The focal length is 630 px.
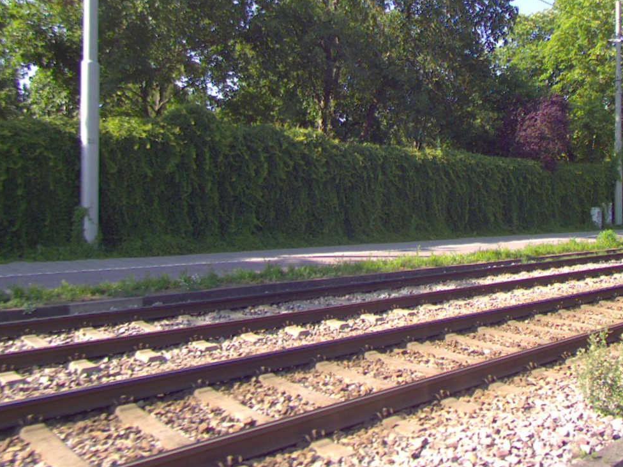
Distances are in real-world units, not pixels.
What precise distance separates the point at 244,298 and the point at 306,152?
8663 millimetres

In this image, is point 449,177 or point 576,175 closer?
point 449,177

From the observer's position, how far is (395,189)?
19637mm

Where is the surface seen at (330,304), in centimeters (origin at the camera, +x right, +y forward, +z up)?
(30, 953, -102)

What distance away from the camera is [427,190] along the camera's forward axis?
2079 centimetres

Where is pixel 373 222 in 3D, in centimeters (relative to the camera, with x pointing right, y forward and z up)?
(188, 1898, 32)

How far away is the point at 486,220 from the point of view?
75.0 ft

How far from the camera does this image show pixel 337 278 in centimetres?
1146

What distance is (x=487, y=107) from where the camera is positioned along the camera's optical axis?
2904 centimetres

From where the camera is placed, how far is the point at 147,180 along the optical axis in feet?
47.7

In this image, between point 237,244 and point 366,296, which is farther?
point 237,244

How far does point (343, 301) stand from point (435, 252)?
21.6ft

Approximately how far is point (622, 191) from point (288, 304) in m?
25.1

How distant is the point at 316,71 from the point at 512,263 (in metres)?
16.3

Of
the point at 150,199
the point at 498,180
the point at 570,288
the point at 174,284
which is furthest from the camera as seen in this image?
the point at 498,180

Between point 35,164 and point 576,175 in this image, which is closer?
point 35,164

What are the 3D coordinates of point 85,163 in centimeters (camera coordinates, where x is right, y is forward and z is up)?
(-468, 1342, 141)

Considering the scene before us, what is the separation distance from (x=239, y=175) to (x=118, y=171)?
3.10m

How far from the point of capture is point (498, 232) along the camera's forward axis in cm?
2275

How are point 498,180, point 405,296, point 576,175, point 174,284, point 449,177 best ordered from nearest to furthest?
point 405,296, point 174,284, point 449,177, point 498,180, point 576,175

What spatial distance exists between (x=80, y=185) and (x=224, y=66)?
13939 millimetres

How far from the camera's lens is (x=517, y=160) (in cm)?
2456

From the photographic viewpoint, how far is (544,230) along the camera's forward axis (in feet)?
81.0
